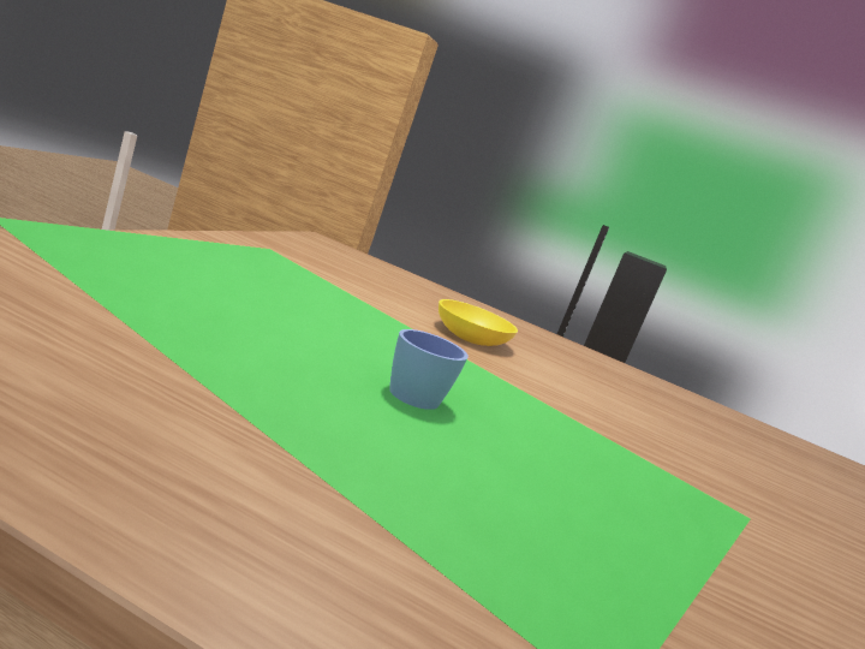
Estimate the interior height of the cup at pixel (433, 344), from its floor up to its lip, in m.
0.049

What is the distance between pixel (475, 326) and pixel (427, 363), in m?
0.262

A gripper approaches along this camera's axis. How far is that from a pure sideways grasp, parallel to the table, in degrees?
14

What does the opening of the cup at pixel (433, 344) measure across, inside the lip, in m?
0.056

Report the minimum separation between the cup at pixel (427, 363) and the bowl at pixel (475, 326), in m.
0.200

